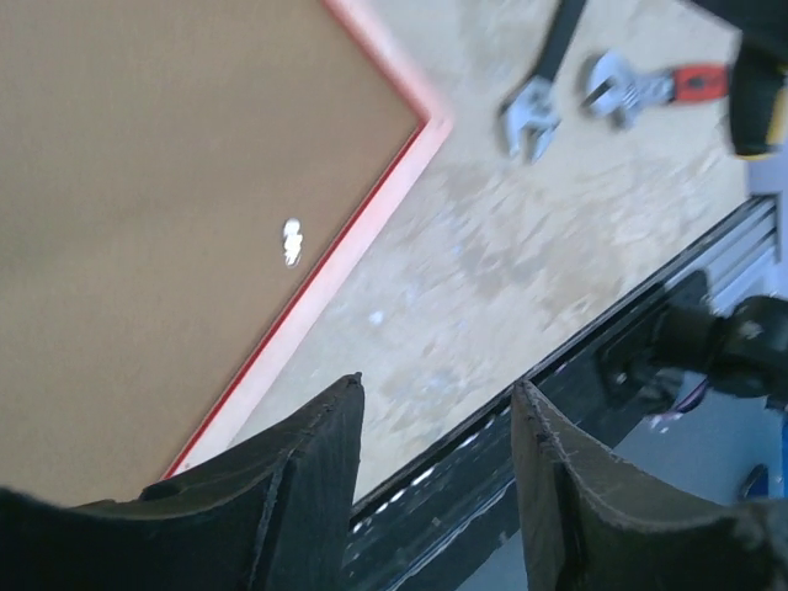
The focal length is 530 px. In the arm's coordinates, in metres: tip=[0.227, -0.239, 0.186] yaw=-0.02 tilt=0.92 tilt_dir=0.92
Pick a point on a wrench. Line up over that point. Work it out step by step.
Wrench: pixel (528, 110)
Going straight down, the gripper lands at: (251, 308)
Error right in the picture ≈ 0.198 m
Error up in the picture ≈ 0.127 m
Picture right, in the arm's axes = (cos(yaw), sin(yaw)) = (cos(-0.02), sin(-0.02)) = (1.000, -0.020)
Picture up, in the arm's axes = (-sin(yaw), cos(yaw)) = (0.020, 1.000)
Move = error right × picture right + error up × picture up = 0.198 × (1.000, -0.020) + 0.127 × (0.020, 1.000) = (0.201, 0.123) m
Goal = tip + move = (0.227, -0.239) + (0.201, 0.123) = (0.428, -0.116) m
Distance to move = √(0.201² + 0.123²) = 0.236 m
Lined up before moving (within 0.02 m)? 0.236 ≥ 0.02, so no
